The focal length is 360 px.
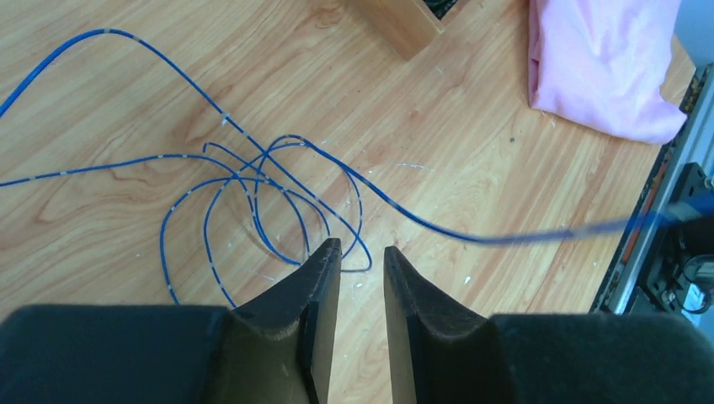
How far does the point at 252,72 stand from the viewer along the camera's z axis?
242 millimetres

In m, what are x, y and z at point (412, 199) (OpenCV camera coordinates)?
(0.038, -0.005, 0.284)

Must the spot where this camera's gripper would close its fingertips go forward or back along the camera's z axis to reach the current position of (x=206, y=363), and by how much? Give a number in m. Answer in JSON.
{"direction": "back", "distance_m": 0.115}

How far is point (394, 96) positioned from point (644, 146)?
34.0 centimetres

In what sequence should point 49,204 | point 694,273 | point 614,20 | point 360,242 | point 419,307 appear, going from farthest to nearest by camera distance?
point 694,273 > point 614,20 > point 360,242 > point 49,204 > point 419,307

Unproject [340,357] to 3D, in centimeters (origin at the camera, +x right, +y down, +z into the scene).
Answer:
(-1.6, 10.3, 24.6)

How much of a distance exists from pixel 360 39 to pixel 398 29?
1.17 inches

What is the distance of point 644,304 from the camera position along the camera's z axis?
39.6 cm

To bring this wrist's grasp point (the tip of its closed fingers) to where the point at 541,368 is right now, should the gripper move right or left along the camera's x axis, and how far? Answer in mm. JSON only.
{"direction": "right", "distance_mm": 16}

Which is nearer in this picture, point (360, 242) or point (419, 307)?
point (419, 307)

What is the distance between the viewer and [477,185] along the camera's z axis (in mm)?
313

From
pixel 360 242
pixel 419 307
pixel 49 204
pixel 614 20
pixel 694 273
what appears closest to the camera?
pixel 419 307

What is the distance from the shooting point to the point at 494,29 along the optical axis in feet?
1.126

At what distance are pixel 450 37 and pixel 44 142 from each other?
0.301m

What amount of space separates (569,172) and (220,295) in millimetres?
342

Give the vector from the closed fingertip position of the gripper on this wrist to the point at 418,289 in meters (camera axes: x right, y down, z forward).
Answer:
(0.015, 0.003, -0.053)

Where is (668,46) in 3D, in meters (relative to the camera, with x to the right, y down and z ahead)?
(0.363, -0.190, 0.428)

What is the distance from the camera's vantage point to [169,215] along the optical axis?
8.36 inches

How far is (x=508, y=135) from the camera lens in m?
0.336

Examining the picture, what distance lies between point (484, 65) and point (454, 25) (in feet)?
0.147

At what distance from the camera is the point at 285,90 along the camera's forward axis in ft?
0.822

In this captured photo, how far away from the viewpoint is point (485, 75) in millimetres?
332

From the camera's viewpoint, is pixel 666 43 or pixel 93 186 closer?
pixel 93 186

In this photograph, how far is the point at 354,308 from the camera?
0.254 metres

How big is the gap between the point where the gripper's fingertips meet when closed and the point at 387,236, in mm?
123

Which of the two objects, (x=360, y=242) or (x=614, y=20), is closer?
(x=360, y=242)

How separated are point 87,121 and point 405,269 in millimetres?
200
